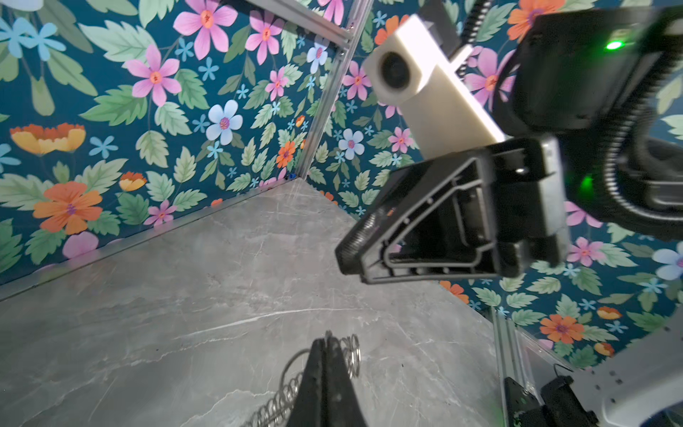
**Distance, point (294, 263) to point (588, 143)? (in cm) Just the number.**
47

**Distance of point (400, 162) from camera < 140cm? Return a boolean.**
True

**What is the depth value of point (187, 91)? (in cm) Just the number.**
39

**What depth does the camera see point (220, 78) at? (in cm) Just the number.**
43

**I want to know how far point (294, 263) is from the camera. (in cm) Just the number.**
53

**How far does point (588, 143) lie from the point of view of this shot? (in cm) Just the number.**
16

